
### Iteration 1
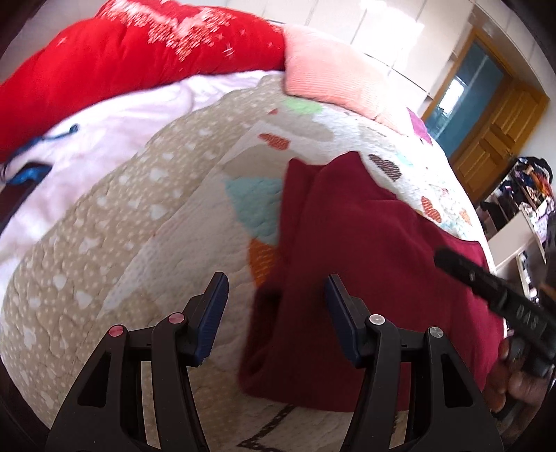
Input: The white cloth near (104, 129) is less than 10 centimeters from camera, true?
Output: no
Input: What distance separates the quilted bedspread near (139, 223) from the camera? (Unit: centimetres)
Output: ~14.6 centimeters
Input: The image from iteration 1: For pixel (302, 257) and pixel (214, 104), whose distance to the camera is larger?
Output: pixel (214, 104)

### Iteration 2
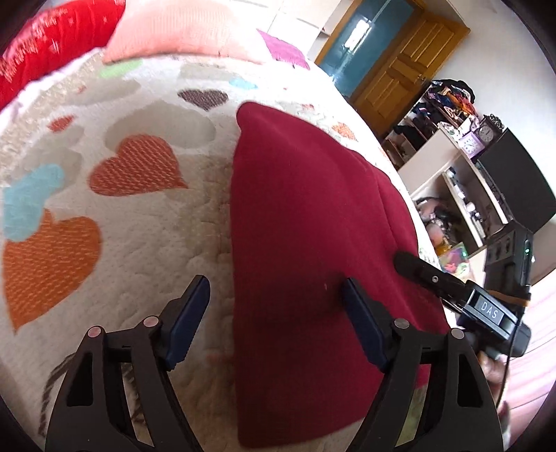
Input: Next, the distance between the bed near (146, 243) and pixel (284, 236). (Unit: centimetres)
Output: ~9.6 centimeters
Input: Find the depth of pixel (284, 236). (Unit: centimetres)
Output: ~12.7 centimeters
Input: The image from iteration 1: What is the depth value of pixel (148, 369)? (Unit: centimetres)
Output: ~9.3 centimeters
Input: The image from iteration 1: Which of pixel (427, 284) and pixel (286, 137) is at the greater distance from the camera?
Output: pixel (286, 137)
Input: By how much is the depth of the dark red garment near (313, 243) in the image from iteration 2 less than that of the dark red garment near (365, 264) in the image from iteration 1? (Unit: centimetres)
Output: 2.1 centimeters
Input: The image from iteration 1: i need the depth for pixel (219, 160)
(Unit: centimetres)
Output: ~21.9 centimeters
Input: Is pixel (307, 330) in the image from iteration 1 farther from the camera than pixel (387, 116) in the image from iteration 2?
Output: no
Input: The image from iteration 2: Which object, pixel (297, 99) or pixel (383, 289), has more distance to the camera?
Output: pixel (297, 99)
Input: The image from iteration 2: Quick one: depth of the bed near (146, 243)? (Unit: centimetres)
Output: ~13.1 centimeters
